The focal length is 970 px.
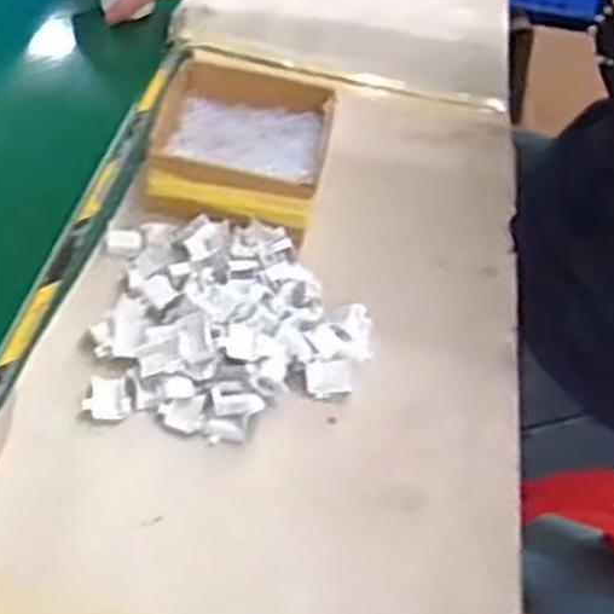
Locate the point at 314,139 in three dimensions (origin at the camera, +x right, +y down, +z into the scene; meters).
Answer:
(0.007, -0.147, 0.846)

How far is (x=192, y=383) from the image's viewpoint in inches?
25.25

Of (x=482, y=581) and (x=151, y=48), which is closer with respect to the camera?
(x=482, y=581)

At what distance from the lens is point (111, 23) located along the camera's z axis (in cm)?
104.6

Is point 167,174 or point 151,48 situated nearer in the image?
point 167,174

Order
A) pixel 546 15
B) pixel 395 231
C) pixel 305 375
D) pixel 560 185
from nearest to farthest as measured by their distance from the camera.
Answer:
pixel 305 375 < pixel 395 231 < pixel 560 185 < pixel 546 15

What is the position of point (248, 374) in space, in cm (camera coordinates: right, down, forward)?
(-3.9, 4.4, 64.7)

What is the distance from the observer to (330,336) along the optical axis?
2.267 ft

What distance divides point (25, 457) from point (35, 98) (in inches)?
22.25

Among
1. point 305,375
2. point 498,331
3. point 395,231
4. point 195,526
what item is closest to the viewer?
point 195,526

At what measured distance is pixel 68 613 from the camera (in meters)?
0.524

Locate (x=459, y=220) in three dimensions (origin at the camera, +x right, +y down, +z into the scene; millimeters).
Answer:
(130, -76, 854)

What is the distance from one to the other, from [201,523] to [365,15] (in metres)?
0.770

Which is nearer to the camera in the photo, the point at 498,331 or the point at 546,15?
the point at 498,331

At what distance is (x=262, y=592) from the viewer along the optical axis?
56.3cm

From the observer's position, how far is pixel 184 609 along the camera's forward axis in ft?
1.782

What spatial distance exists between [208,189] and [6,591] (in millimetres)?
368

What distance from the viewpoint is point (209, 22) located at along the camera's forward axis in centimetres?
105.2

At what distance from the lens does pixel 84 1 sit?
3.449 feet

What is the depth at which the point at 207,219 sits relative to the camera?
756 mm

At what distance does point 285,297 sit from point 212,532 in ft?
0.619

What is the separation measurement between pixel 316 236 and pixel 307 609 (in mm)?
327

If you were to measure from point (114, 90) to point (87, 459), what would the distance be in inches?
23.02
